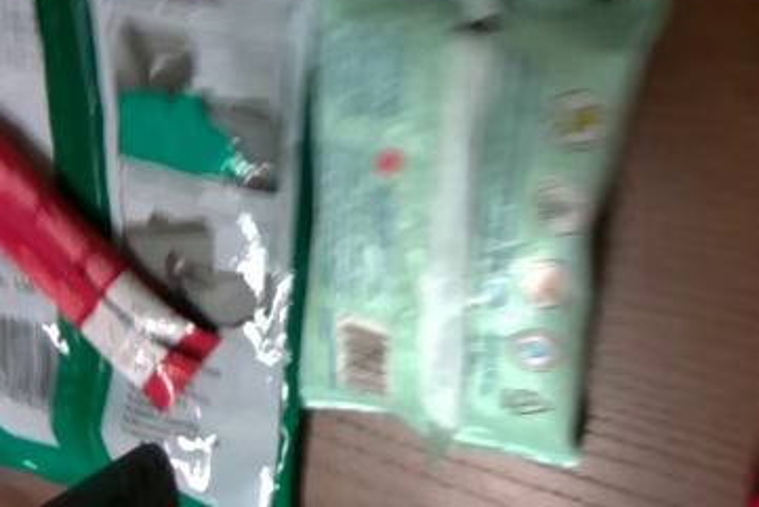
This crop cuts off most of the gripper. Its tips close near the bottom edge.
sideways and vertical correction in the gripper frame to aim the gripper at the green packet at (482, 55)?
right by 3 mm, up by 46 mm

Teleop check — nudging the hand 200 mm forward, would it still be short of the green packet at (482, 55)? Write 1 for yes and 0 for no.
0

